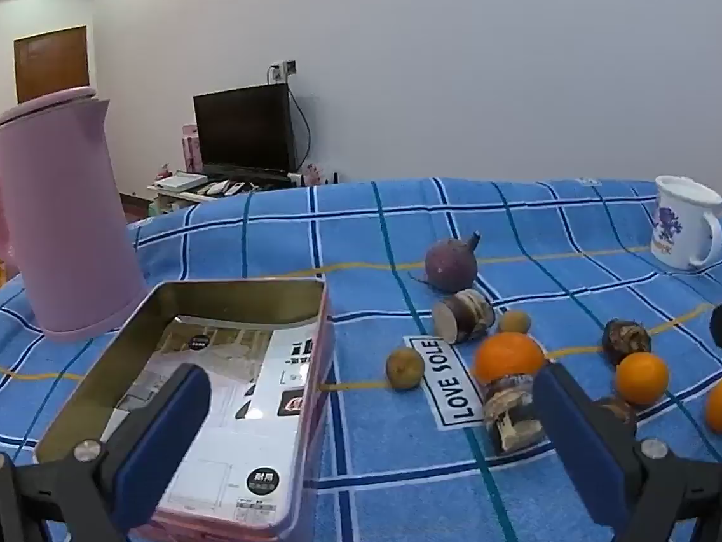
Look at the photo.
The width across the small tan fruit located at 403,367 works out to 25mm.
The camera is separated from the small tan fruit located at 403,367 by 243mm.
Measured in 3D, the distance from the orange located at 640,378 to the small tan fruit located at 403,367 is 161mm.
